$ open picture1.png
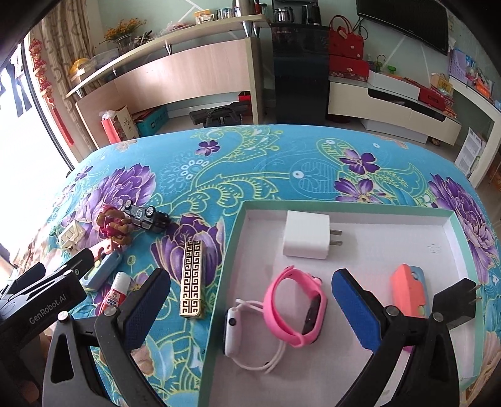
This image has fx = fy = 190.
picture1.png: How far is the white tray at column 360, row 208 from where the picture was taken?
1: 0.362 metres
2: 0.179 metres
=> 2
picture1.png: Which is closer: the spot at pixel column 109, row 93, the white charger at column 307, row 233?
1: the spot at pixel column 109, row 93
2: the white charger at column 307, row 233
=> 2
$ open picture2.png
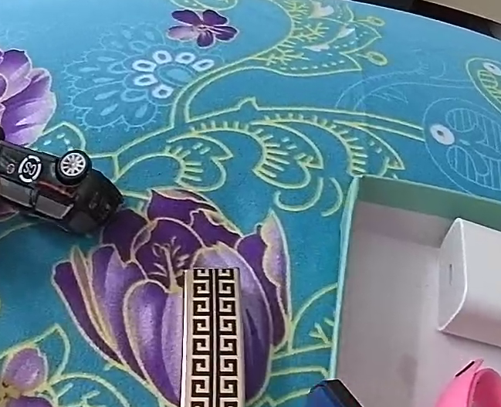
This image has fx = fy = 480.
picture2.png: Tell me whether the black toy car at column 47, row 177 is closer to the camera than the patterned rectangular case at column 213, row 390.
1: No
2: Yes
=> 1
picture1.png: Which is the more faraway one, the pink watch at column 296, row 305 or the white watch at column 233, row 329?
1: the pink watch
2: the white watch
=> 1
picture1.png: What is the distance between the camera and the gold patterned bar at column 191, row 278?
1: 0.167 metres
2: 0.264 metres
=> 1
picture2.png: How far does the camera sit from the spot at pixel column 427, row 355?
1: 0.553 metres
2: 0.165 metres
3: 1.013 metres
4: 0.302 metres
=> 2
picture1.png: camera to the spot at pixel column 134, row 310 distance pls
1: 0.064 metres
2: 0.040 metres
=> 1
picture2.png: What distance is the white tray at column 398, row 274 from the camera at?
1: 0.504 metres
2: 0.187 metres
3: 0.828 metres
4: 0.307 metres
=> 2
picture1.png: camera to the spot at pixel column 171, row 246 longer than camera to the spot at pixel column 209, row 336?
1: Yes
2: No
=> 1
